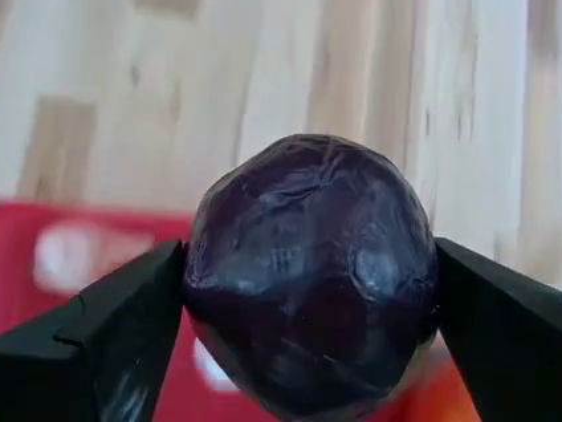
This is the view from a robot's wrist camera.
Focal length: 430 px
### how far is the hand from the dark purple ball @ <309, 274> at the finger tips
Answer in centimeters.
2.5 cm

